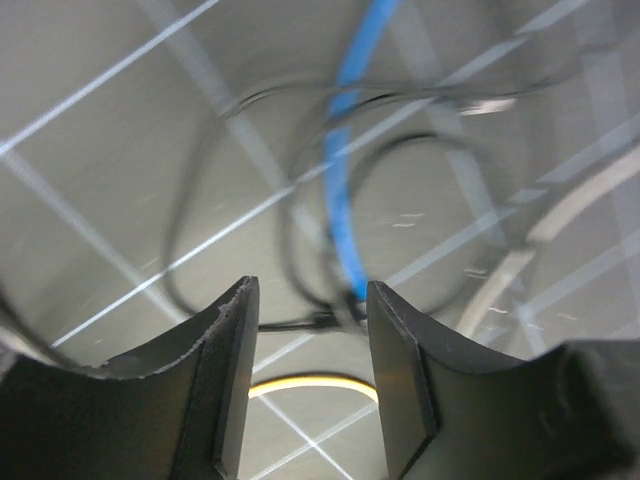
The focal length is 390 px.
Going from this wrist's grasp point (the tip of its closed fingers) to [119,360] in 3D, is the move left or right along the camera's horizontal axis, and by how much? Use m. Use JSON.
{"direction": "left", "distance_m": 0.036}

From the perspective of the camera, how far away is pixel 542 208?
0.959ft

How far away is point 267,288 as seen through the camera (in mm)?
270

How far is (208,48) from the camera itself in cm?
20.4

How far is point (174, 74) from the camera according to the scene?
20.5cm

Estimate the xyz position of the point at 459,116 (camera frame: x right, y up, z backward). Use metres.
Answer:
(0.088, 0.080, -0.248)

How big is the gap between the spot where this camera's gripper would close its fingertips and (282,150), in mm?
113

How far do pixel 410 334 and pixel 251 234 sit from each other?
0.573 feet

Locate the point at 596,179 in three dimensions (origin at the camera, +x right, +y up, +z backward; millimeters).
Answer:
(206, 47, -290)

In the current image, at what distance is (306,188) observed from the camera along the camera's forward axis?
0.246m

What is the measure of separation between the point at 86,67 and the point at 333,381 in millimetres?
268

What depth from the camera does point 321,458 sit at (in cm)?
35.7

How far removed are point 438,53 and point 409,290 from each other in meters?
0.162

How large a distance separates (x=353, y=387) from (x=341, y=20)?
10.49 inches

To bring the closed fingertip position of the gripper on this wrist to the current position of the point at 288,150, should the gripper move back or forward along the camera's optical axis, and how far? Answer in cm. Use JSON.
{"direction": "forward", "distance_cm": 8.5}

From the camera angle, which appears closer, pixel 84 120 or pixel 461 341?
pixel 461 341

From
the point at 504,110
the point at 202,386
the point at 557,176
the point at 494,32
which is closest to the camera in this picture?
the point at 202,386

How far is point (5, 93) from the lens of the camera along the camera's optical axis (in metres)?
0.193

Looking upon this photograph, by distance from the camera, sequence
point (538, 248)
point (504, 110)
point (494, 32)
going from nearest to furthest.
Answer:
point (494, 32), point (504, 110), point (538, 248)

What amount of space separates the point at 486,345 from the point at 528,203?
0.426 ft

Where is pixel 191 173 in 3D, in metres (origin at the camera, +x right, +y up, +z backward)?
(-0.075, 0.040, -0.227)

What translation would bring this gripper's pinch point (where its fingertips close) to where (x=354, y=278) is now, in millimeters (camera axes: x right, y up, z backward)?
(27, -8, -133)

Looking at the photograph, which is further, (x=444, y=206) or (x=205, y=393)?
(x=444, y=206)

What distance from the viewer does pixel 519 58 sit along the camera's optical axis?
0.241m

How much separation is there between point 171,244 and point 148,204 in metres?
0.028

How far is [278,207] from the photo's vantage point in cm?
24.8

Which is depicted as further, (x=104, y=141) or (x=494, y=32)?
(x=494, y=32)
